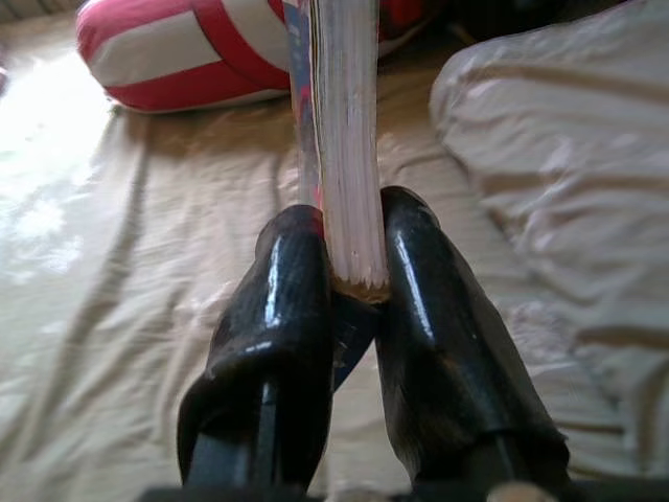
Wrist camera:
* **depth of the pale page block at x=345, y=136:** 7.4cm
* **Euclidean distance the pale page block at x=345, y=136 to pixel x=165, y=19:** 68.8cm
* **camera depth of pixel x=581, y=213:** 36.1cm
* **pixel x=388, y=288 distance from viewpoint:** 7.0cm
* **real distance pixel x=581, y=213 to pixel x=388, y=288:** 35.8cm
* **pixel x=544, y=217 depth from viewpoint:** 38.6cm
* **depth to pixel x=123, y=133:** 75.6cm
